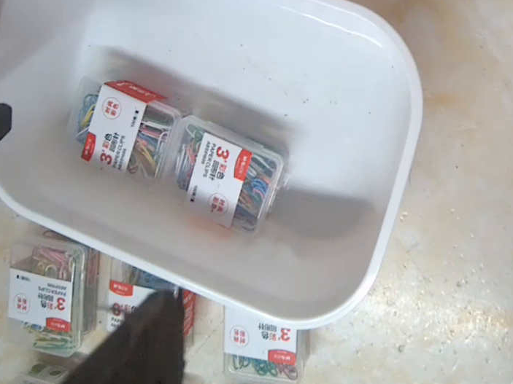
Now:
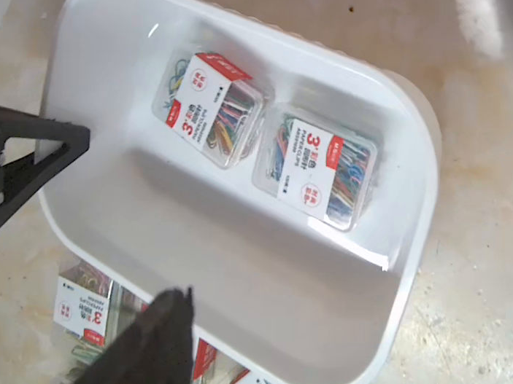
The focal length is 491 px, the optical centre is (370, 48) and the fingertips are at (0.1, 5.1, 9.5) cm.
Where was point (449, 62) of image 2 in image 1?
out of view
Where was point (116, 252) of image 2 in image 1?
[82, 219]
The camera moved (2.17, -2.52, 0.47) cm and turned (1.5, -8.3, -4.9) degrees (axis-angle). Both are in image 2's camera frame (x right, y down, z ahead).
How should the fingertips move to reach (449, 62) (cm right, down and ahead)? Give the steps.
In image 1: out of view, so can't triangulate
Depth ≈ 29.5 cm
Right of the camera = (x − centre x) × depth ÷ focal length = (449 − 370) × 29.5 ÷ 491 = 4.7 cm
Down from the camera = (y − centre y) × depth ÷ focal length = (62 − 48) × 29.5 ÷ 491 = 0.8 cm
Offset = (right, down, depth) − fingertips = (4.7, 0.8, 29.5) − (0.1, 5.1, 9.5) = (4.6, -4.3, 20.0) cm
Between the fingers? no
